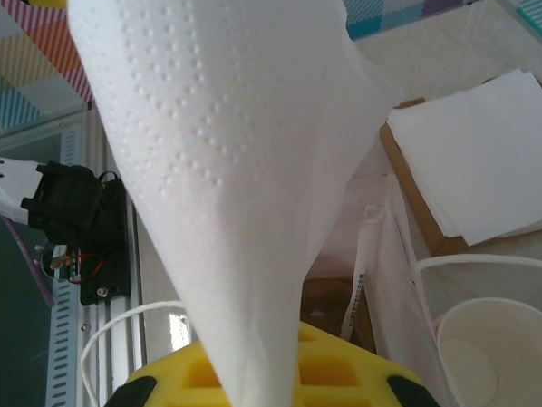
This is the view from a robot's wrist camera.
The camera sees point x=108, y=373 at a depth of 17.3 inches.
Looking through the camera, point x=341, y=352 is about 2.8 inches away.
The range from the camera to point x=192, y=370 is 2.7 inches.
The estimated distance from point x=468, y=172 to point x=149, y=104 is 17.9 inches.
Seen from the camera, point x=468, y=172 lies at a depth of 16.8 inches.
